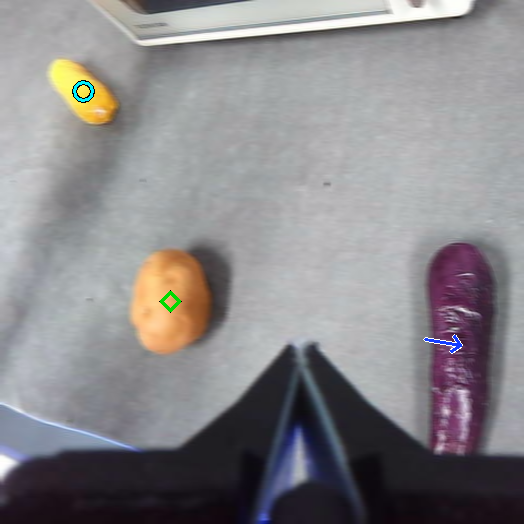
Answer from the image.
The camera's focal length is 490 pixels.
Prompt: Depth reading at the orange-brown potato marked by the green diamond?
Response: approx. 39.9 centimeters

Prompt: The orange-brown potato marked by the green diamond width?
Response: approx. 6.6 centimeters

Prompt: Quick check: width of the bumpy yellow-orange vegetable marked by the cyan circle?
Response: approx. 4.3 centimeters

